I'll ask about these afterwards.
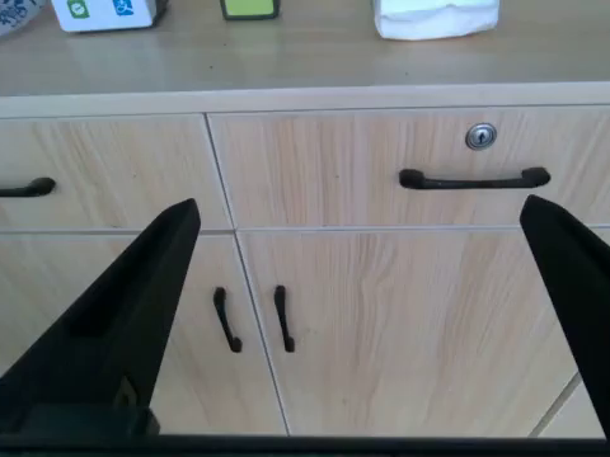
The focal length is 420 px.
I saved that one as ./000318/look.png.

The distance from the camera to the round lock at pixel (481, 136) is 0.319 m.
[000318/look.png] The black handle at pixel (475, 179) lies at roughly 0.345 m from the camera.
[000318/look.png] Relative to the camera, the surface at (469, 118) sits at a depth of 0.311 m.
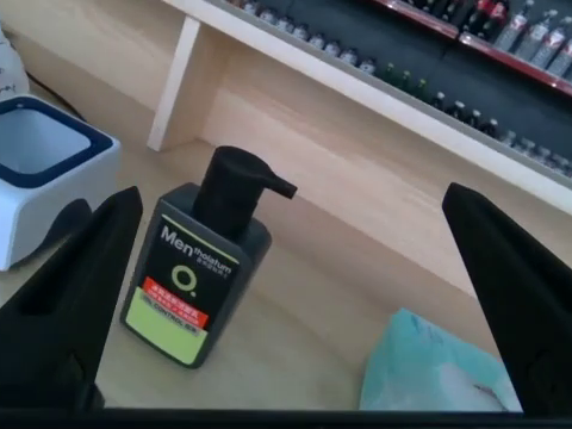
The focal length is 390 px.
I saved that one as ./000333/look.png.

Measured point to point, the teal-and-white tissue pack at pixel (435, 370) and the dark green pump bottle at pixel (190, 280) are 0.155 m apart.
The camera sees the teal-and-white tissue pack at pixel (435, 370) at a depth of 0.236 m.
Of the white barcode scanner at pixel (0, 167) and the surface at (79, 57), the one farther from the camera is the surface at (79, 57).
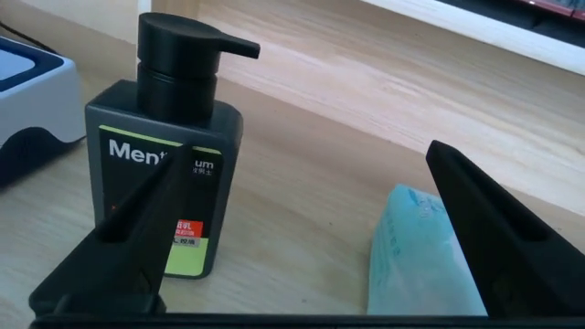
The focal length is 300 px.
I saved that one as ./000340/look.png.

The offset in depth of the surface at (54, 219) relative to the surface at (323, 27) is -0.191 m.
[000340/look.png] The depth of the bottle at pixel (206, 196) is 0.148 m.
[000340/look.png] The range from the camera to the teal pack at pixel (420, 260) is 0.165 m.
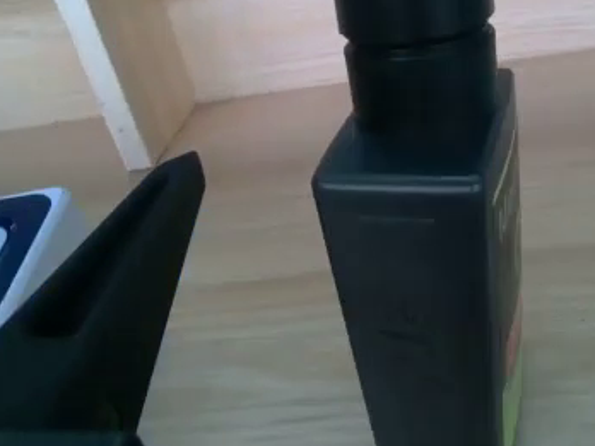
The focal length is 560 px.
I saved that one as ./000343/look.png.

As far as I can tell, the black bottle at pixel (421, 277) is 0.108 m from the camera.
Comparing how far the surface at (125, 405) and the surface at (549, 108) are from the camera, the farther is the surface at (549, 108).
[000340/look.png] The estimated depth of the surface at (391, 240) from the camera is 0.192 m.
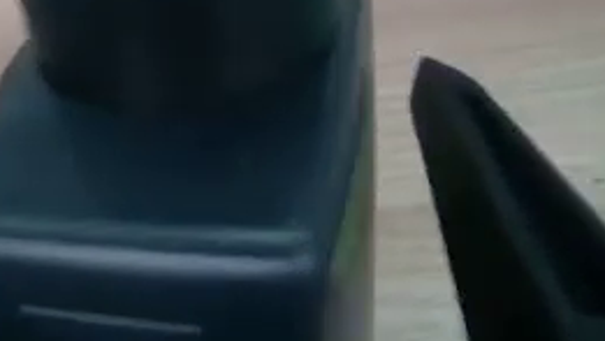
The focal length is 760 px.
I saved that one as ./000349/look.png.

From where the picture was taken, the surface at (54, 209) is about 0.061 m away.
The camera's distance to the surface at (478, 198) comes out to 0.100 m.
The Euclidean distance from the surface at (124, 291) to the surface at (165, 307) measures 0.004 m.
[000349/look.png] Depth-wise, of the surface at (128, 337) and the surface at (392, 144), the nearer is the surface at (128, 337).
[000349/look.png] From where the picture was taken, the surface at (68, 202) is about 0.062 m away.
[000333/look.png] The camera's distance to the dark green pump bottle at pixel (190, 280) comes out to 0.220 m.
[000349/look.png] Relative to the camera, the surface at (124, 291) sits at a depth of 0.061 m.
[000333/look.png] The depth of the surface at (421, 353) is 0.258 m.
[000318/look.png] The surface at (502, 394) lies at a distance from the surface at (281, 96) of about 0.552 m.
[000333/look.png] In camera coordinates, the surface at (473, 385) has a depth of 0.231 m.
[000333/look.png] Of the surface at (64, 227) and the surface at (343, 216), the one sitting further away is the surface at (343, 216).
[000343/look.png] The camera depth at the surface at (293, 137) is 0.367 m.
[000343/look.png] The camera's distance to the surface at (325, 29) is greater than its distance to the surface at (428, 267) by 0.299 m.
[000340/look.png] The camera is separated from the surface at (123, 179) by 0.138 m.
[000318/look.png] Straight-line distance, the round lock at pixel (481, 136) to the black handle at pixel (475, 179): 0.041 m.
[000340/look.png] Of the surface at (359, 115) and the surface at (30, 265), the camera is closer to the surface at (30, 265).
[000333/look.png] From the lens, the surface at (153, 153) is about 0.466 m away.
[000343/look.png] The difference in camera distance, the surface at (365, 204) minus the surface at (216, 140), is -0.285 m.
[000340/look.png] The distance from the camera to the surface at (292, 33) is 0.401 m.
